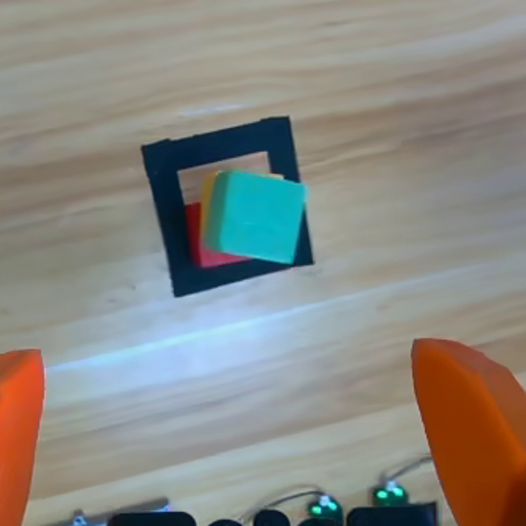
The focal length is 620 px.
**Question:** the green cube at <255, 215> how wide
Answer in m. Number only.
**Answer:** 0.061

